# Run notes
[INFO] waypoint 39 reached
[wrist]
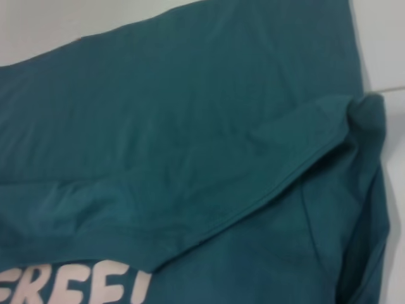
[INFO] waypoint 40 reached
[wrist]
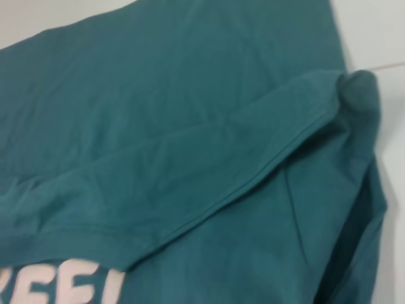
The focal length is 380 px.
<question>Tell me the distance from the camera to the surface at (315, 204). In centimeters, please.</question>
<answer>25 centimeters.</answer>
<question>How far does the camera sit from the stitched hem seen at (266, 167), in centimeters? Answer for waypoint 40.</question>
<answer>27 centimeters.</answer>
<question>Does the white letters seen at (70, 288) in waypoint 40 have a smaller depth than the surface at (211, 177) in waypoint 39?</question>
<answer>Yes.</answer>
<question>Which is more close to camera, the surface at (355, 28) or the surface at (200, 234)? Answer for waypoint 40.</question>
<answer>The surface at (200, 234).</answer>
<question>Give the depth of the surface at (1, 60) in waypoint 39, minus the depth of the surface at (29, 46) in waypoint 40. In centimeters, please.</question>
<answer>11 centimeters.</answer>
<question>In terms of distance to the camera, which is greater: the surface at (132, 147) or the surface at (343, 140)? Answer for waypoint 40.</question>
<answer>The surface at (132, 147).</answer>
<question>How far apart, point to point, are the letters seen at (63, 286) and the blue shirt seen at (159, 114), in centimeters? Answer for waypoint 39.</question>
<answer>19 centimeters.</answer>
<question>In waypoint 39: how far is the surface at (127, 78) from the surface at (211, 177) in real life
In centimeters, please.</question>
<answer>20 centimeters.</answer>
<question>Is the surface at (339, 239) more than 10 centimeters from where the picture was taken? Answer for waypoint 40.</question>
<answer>Yes.</answer>
